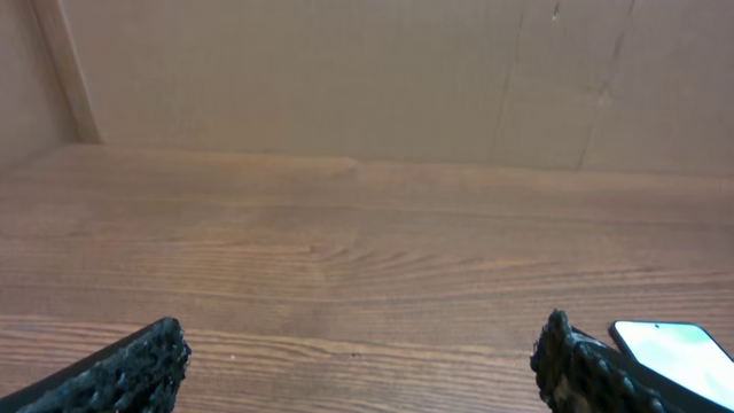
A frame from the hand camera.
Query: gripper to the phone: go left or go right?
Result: Looks like right.
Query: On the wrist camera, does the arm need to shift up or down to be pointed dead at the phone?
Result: Camera frame says down.
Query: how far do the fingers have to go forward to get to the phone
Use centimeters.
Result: Roughly 14.4 cm ahead of the tips.
